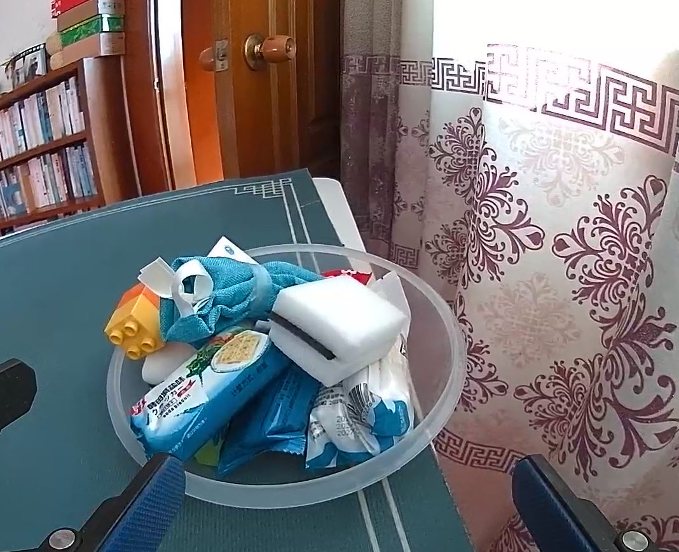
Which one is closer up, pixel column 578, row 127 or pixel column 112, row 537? pixel column 112, row 537
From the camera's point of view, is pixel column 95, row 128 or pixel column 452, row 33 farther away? pixel column 95, row 128
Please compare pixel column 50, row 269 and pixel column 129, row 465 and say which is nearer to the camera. pixel column 129, row 465
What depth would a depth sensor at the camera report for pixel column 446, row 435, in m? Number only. 0.418
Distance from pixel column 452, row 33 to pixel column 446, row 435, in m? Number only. 0.524
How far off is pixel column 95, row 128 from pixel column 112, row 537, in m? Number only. 1.397
